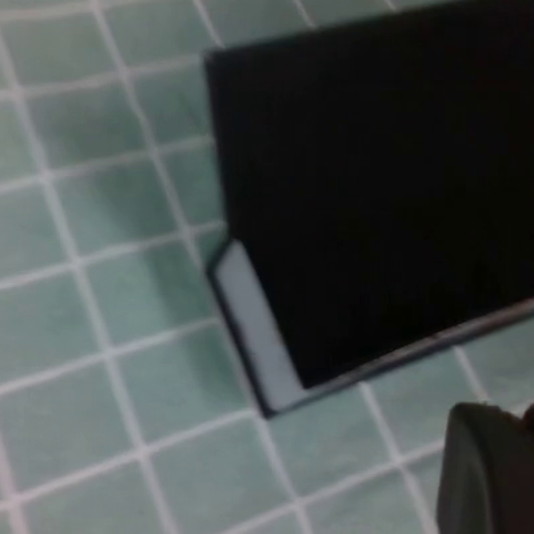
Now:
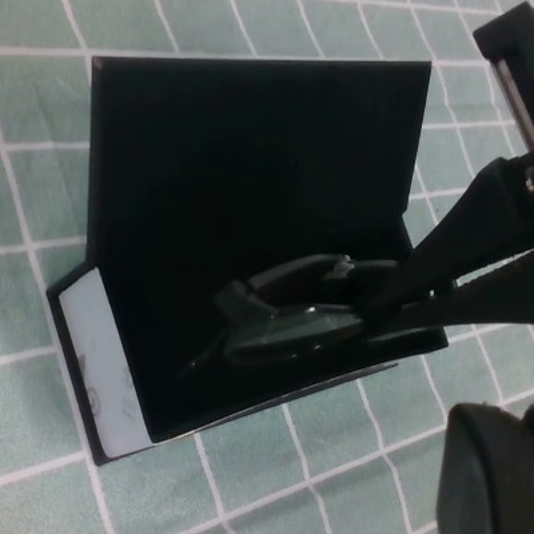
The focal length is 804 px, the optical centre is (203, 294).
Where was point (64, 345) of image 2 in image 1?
[224, 314]
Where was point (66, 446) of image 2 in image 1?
[233, 404]
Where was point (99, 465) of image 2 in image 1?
[267, 419]
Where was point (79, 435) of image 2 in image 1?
[244, 393]
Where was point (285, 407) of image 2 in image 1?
[458, 350]
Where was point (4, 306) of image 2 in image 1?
[166, 287]
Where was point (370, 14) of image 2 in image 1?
out of view
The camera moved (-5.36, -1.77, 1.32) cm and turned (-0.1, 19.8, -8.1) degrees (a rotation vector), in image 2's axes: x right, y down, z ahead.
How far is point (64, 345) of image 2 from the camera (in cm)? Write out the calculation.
In image 1: (224, 314)
Lens distortion: small
Corrected for the turn = (224, 314) rotated by (0.1, -19.8, 8.1) degrees = (-65, 296)
Disparity in x = -65 - 64 = -129 px
Pixels from centre = -65 - 203 = -268 px
Depth = (focal length * move right - pixels from centre * move ahead) / disparity = (804 * (-5.36) - (-268) * 1.32) / (-129) = (-4309.44 - (-353.76)) / (-129) = -3955.68 / (-129) = 30.7 cm
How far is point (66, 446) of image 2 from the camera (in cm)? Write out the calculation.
In image 1: (233, 404)
Lens distortion: small
Corrected for the turn = (233, 404) rotated by (0.1, -19.8, 8.1) degrees = (-69, 391)
Disparity in x = -69 - 66 = -135 px
Pixels from centre = -69 - 203 = -272 px
Depth = (focal length * move right - pixels from centre * move ahead) / disparity = (804 * (-5.36) - (-272) * 1.32) / (-135) = (-4309.44 - (-359.04)) / (-135) = -3950.4 / (-135) = 29.3 cm
